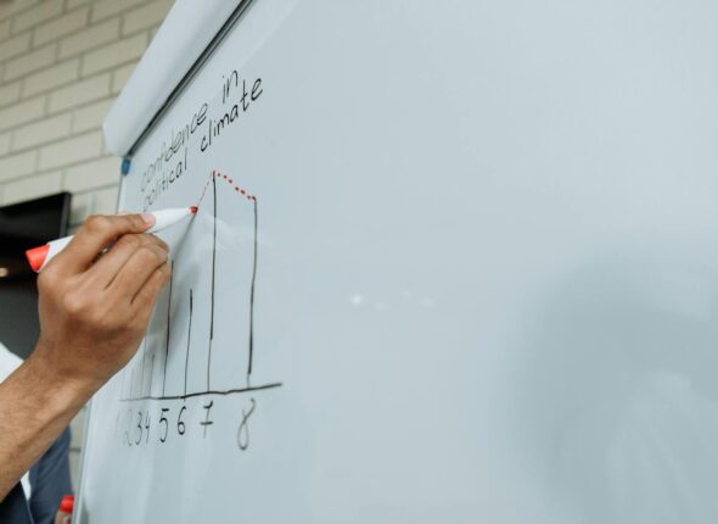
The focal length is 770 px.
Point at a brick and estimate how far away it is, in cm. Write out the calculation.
Position in the image: (115, 54)
Endpoints: (83, 67), (146, 40)
Span in pixels = √((146 - 83)² + (67 - 40)²) = 69 px
Physical span ≈ 13.8 cm
Distance = focal length · physical span / span in pixels = 770 · 13.8 / 69 = 154.0 cm
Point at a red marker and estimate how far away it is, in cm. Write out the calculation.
Position in the image: (60, 244)
Endpoints: (28, 258), (196, 208)
Span in pixels = √((196 - 28)² + (258 - 208)²) = 175 px
Physical span ≈ 14.5 cm
Distance = focal length · physical span / span in pixels = 770 · 14.5 / 175 = 63.8 cm
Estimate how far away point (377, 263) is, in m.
0.433
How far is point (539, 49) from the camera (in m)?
0.381
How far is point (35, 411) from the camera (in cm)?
58.0
